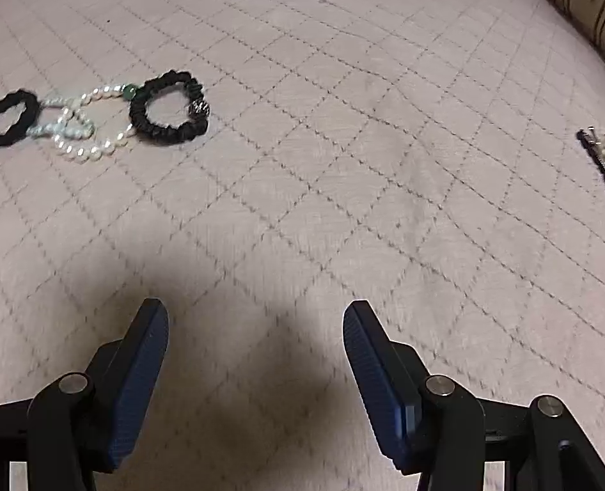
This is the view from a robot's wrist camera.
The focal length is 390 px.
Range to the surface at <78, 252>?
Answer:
The surface at <78, 252> sits about 18.4 cm away.
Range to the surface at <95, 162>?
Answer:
The surface at <95, 162> sits about 21.5 cm away.
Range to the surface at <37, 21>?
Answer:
The surface at <37, 21> sits about 29.2 cm away.
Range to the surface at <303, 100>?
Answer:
The surface at <303, 100> sits about 24.8 cm away.
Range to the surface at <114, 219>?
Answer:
The surface at <114, 219> sits about 19.6 cm away.
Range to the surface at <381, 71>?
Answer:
The surface at <381, 71> sits about 26.6 cm away.
